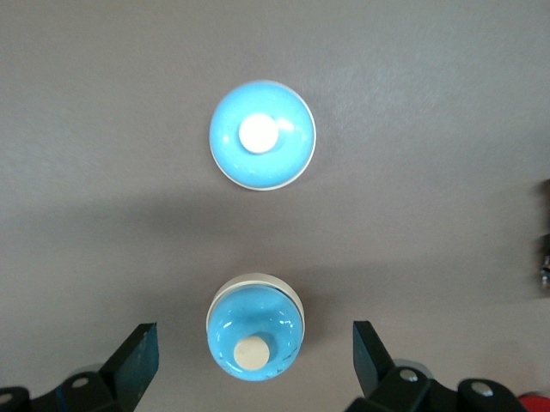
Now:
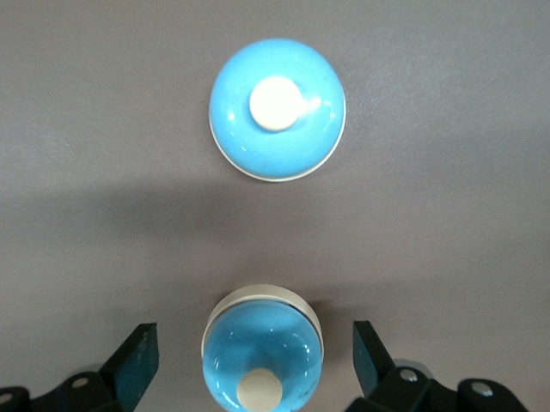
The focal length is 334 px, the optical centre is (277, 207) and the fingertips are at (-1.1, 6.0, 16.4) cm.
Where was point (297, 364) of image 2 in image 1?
[282, 335]
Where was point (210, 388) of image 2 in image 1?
[213, 354]
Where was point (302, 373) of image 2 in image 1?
[286, 342]
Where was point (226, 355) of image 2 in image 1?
[225, 329]
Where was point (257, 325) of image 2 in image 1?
[250, 305]
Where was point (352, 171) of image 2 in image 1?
[324, 180]
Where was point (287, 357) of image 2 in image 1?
[274, 329]
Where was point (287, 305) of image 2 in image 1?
[274, 288]
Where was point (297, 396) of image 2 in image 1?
[282, 359]
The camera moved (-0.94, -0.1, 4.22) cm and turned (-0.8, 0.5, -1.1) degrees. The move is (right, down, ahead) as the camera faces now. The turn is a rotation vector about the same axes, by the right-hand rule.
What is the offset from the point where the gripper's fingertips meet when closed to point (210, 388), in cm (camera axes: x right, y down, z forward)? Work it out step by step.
In image 1: (213, 354)
Lens distortion: small
Without the rotation = (213, 354) rotated by (0.8, -0.5, 1.1) degrees = (208, 347)
Shift in y = 347 − 388 = -41 px
Pixels from centre = 347 − 207 = 140 px
Depth = (focal length × move down − pixels from centre × move ahead) ÷ shift = (334 × (-0.1) − 140 × 4.22) ÷ (-41) = (-33.4 − 590.8) ÷ (-41) = -624.2 ÷ (-41) = 15.2 cm
Right of the camera = (x − centre x) × depth ÷ focal length = (210 − 277) × 15.2 ÷ 334 = -3.0 cm
Down from the camera = (y − centre y) × depth ÷ focal length = (388 − 207) × 15.2 ÷ 334 = 8.2 cm
Offset = (right, down, depth) − fingertips = (-3.0, 8.2, 15.2) − (-1.1, 6.0, 16.4) = (-1.9, 2.2, -1.2) cm
Is that point where the fingertips would close? no
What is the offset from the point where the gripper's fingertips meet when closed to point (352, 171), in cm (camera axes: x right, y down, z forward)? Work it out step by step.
In image 1: (324, 180)
Lens distortion: small
Without the rotation = (324, 180) rotated by (0.8, -0.5, 1.1) degrees = (322, 176)
Shift in x = 322 − 352 = -30 px
Pixels from centre = 322 − 277 = 45 px
Depth = (focal length × move right − pixels from centre × move ahead) ÷ shift = (334 × (-0.94) − 45 × 4.22) ÷ (-30) = (-313.96 − 189.9) ÷ (-30) = -503.86 ÷ (-30) = 16.8 cm
Right of the camera = (x − centre x) × depth ÷ focal length = (352 − 277) × 16.8 ÷ 334 = 3.8 cm
Down from the camera = (y − centre y) × depth ÷ focal length = (171 − 207) × 16.8 ÷ 334 = -1.8 cm
Offset = (right, down, depth) − fingertips = (3.8, -1.8, 16.8) − (-1.1, 6.0, 16.4) = (4.9, -7.8, 0.4) cm
Is that point where the fingertips would close? no
